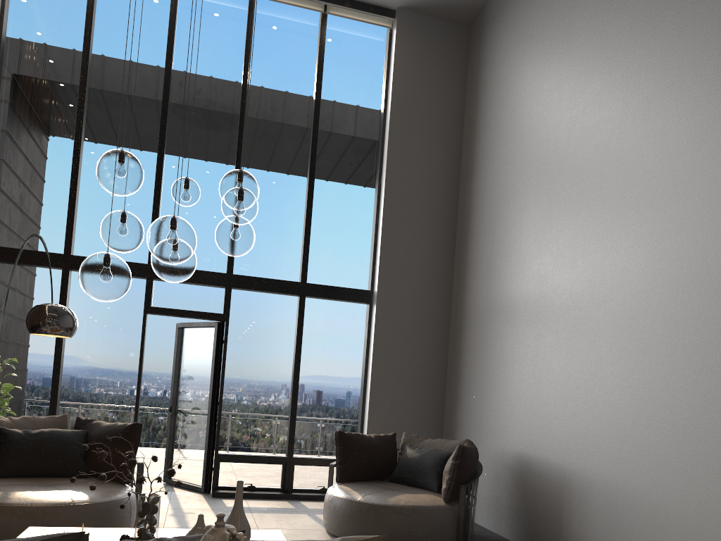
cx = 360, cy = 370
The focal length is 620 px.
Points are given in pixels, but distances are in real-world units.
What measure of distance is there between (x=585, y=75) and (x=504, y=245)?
5.62 feet

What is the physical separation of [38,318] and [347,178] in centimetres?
448

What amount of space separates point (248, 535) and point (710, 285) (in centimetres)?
306

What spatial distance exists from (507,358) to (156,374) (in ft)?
64.7

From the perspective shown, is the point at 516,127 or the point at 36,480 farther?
the point at 516,127

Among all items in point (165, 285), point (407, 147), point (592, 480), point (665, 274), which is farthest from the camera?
point (407, 147)

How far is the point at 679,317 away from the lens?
3937 mm

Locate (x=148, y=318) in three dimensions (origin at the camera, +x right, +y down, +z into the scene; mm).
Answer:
(-8076, -2016, 23524)

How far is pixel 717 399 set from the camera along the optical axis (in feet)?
11.8

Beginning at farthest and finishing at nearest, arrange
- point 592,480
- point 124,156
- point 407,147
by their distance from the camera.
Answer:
point 407,147, point 592,480, point 124,156

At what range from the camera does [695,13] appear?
4013mm

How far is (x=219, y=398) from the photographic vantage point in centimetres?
705

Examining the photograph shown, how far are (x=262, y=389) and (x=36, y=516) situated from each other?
3388mm

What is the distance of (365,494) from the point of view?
5.30 m

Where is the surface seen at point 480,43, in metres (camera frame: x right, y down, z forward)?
(1.43, -3.90, 7.34)

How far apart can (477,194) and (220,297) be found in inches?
126

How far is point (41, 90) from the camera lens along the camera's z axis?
21.9 feet

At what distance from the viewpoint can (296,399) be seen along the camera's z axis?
721cm

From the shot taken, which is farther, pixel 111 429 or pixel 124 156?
pixel 111 429

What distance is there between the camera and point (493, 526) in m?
6.08

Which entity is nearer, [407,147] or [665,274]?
[665,274]

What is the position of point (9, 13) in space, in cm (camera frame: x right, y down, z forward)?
(-376, -382, 660)

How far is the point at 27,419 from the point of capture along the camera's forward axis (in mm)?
5158
